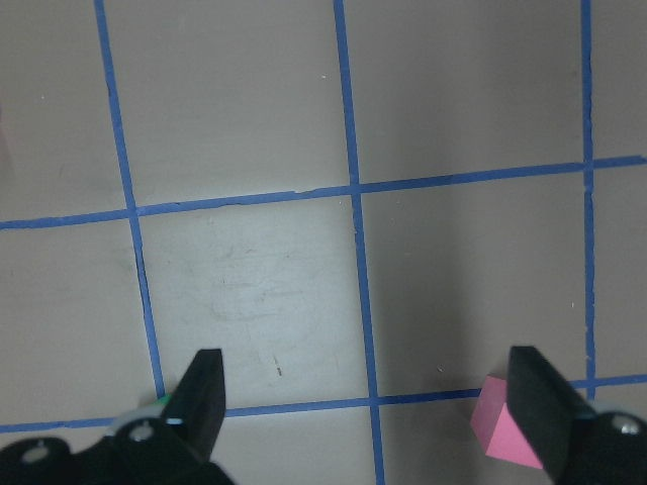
point (496, 274) to point (536, 61) dist (inches) = 8.7
straight-line distance point (406, 151) to point (174, 64) (inches) = 10.0
depth of point (232, 392) (inches) = 20.3
point (496, 274) observed depth (inches) = 19.4
distance from camera to point (174, 64) (inches) = 18.8
depth of point (10, 36) (inches) = 18.8
point (420, 265) distance to camera (inches) = 19.5
